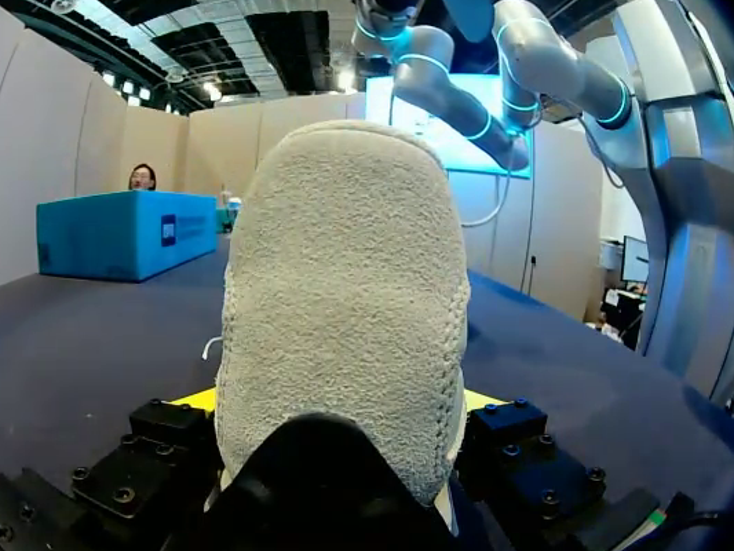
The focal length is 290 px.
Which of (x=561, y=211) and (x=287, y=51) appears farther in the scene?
(x=287, y=51)

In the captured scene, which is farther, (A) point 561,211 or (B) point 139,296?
(A) point 561,211

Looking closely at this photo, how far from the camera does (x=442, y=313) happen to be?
64mm

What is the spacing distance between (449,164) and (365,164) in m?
1.740

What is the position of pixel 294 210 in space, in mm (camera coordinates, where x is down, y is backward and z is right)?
(-15, -63, -16)

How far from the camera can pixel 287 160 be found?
0.211 ft

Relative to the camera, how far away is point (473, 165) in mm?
1550

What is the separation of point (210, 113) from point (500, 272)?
119.04 inches

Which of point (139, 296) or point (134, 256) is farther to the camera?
point (134, 256)

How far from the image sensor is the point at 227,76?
4438 millimetres

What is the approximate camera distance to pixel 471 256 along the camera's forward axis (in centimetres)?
223.8

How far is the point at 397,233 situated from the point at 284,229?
2.5cm

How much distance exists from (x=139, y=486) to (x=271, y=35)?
216.96 inches

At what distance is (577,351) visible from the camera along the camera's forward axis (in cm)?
24.0

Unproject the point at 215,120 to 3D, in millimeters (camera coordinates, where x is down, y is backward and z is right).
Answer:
(-1486, -2207, -1403)

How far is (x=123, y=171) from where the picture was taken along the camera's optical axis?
1.586m

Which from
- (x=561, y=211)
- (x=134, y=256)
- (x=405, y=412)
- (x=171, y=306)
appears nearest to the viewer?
(x=405, y=412)

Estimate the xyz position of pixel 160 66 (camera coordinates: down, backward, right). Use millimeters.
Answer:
(-4132, -3469, -3892)

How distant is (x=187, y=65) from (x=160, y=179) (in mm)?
4134

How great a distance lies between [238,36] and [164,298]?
522.9cm

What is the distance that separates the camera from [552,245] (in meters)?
2.164

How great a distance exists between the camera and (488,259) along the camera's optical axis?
87.99 inches

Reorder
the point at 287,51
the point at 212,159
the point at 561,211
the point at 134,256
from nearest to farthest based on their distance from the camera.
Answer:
1. the point at 134,256
2. the point at 561,211
3. the point at 212,159
4. the point at 287,51
